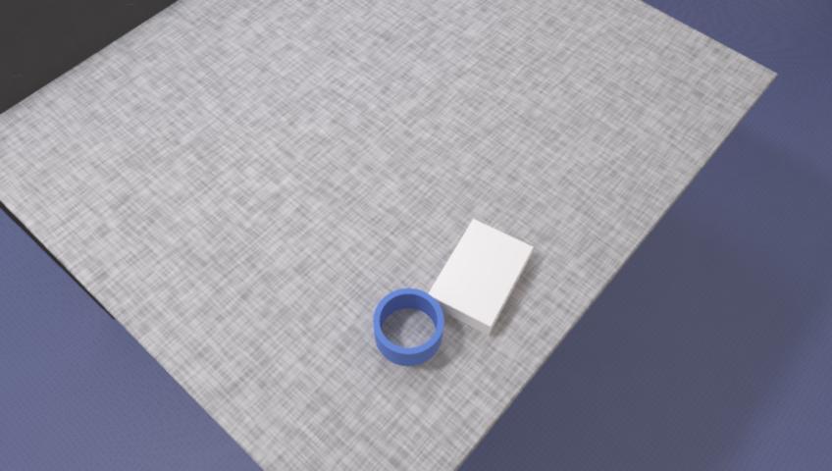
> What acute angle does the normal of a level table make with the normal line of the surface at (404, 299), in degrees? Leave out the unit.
90
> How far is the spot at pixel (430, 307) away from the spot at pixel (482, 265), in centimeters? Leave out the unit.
9.8
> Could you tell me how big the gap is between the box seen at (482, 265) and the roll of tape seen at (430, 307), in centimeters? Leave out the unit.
0.5
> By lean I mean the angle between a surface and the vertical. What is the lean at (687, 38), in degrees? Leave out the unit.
90
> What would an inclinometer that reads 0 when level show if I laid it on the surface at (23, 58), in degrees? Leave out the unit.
90
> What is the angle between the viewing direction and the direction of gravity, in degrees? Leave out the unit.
30
